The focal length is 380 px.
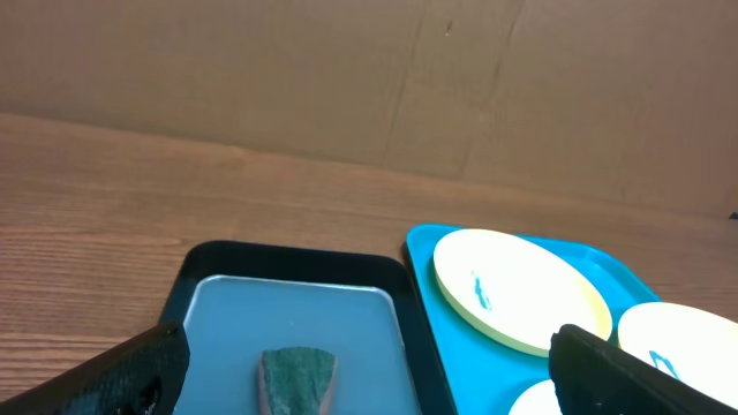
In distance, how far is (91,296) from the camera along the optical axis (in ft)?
0.95

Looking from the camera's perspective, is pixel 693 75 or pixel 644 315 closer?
pixel 644 315

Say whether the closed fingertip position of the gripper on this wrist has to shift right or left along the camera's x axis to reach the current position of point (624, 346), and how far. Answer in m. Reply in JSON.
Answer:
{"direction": "right", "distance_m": 0.239}

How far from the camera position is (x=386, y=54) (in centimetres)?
55.4

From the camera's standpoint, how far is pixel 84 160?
17.97 inches

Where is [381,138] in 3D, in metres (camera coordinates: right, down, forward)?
(0.018, -0.116, 0.620)

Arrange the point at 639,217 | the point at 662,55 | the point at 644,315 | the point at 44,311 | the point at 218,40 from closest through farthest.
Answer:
the point at 44,311, the point at 644,315, the point at 218,40, the point at 662,55, the point at 639,217

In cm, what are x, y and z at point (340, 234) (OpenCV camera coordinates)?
(-3.5, 3.0, 44.1)

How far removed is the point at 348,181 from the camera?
56.8 centimetres

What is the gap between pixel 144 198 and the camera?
0.42m

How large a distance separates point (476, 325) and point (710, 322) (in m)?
0.26

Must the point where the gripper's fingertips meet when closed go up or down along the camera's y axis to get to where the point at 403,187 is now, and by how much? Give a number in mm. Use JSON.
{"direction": "up", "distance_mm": 68}

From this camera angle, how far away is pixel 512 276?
17.15 inches

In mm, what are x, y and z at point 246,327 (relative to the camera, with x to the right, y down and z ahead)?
(-96, 93, 290)

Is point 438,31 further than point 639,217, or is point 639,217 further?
point 639,217

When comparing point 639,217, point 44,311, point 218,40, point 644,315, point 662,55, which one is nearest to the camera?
point 44,311

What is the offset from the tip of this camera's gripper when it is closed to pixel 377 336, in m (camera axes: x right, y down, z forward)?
(0.007, 0.072, 0.217)

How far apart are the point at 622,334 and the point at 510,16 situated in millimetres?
452

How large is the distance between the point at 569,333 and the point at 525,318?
1.045 feet

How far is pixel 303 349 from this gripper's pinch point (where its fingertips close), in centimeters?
19.5

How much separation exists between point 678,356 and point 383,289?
305 mm

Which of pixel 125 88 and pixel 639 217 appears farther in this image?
pixel 639 217

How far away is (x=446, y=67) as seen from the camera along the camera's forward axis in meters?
0.58

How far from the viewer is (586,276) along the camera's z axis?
0.48m

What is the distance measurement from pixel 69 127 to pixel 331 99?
1.216ft

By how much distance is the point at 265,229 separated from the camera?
417 millimetres

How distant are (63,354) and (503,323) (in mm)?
353
